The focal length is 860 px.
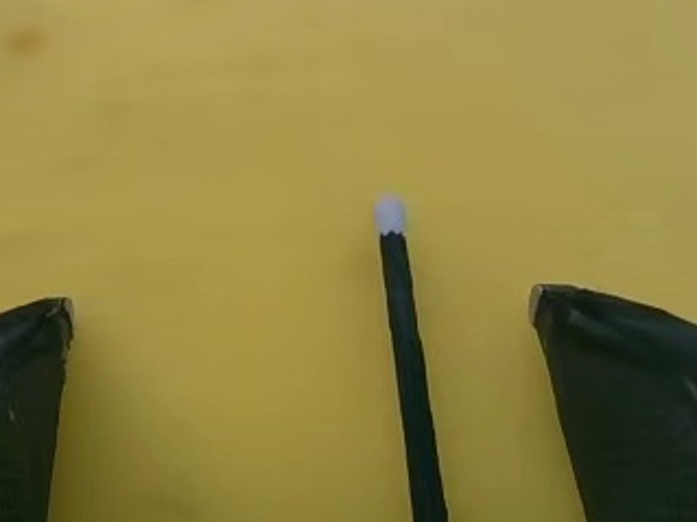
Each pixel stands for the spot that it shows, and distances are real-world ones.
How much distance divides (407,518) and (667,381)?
0.106 ft

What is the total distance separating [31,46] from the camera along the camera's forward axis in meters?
0.138

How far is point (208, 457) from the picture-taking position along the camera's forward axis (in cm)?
9.7

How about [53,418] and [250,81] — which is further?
[250,81]

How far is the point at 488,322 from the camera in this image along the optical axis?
0.113 m

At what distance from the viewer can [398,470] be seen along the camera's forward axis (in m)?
0.100

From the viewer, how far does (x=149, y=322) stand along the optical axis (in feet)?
0.349

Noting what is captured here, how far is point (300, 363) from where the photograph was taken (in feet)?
0.347

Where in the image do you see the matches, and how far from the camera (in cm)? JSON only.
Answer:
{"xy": [411, 409], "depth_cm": 10.2}

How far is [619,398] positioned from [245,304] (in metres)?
0.045

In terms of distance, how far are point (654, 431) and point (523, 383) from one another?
0.026 m

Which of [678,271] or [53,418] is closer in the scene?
[53,418]

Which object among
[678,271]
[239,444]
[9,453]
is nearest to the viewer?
[9,453]

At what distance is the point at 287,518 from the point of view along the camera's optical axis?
9.5 centimetres

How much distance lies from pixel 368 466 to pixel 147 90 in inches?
2.79

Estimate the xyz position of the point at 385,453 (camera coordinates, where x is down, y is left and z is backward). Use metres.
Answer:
(0.022, -0.004, -0.101)

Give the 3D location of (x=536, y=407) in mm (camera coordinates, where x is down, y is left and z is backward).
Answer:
(17, -22, -106)

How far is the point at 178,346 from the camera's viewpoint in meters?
0.105
